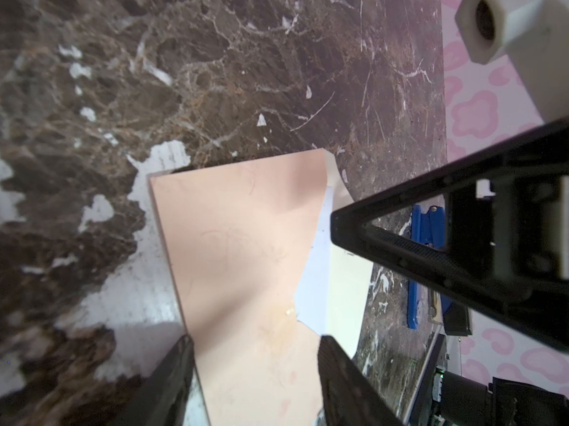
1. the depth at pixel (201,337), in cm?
9.8 cm
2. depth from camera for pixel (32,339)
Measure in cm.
5.8 cm
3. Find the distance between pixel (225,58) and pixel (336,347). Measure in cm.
12.3 cm
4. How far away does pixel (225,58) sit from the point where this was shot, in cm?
10.9 cm
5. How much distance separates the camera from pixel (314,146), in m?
0.167 m
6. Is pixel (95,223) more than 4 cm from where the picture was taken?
yes
